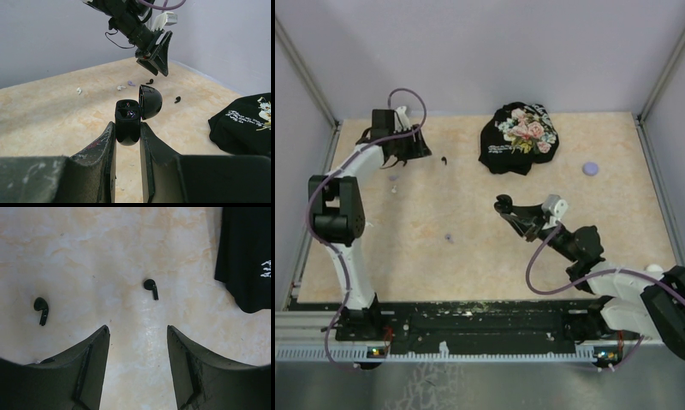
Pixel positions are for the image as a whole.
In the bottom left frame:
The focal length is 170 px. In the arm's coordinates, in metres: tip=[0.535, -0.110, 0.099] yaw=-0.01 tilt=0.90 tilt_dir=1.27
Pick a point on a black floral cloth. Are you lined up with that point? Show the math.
Black floral cloth: at (247, 257)
Going straight down, the gripper lands at: (120, 321)
Offset right in the image: about 0.179 m
Offset up in the image: about 0.090 m
Image right, in the arm's axes = (cos(yaw), sin(yaw)) = (cos(-0.01), sin(-0.01)) = (1.000, -0.010)
Image up, in the arm's axes = (-sin(yaw), cos(yaw)) = (0.010, 1.000)
Move = offset right * image right + offset up * image up = 0.179 * (1.000, -0.010) + 0.090 * (0.010, 1.000) = (0.180, 0.088) m
Goal = tip + move = (0.535, -0.110) + (0.180, 0.088) = (0.715, -0.022) m
Length of the move = sqrt(0.180^2 + 0.088^2) = 0.200 m
Lined up (within 0.02 m)? 0.200 >= 0.02, so no
